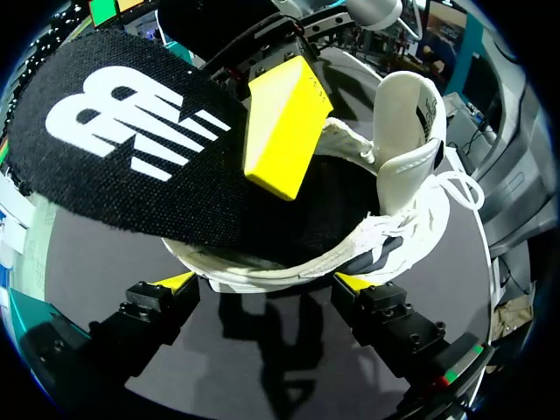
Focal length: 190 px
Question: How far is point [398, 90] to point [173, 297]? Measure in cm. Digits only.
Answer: 15.2

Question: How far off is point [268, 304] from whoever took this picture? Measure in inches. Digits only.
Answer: 6.4

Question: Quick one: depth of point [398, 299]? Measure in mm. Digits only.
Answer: 65

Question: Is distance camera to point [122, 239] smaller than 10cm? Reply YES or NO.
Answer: NO.

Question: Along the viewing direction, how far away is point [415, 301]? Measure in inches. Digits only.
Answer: 5.8

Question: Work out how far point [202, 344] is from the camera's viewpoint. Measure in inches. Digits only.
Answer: 5.6

